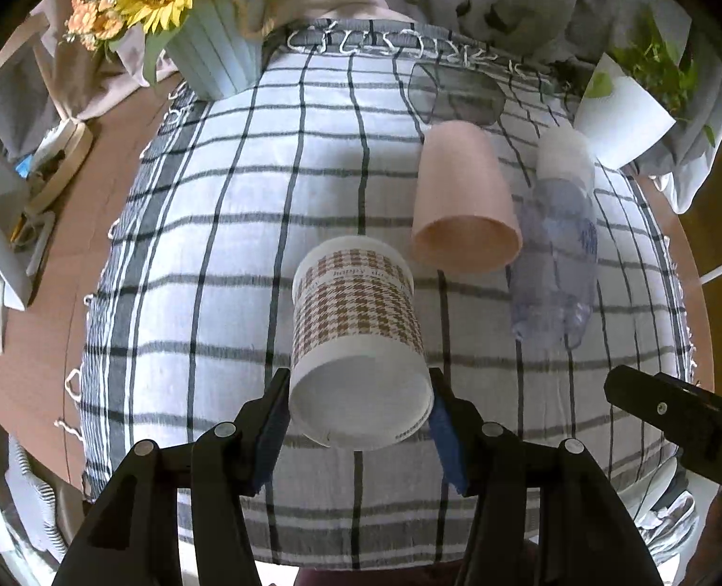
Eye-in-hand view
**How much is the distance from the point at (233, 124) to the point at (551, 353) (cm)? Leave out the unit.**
38.2

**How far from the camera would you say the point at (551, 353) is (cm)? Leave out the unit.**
19.5

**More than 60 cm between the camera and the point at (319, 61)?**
nope

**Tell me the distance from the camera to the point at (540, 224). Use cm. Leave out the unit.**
17.1

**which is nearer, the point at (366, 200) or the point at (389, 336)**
point at (389, 336)

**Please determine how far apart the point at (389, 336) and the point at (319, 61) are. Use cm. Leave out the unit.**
40.9

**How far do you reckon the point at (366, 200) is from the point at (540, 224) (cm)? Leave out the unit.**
13.6

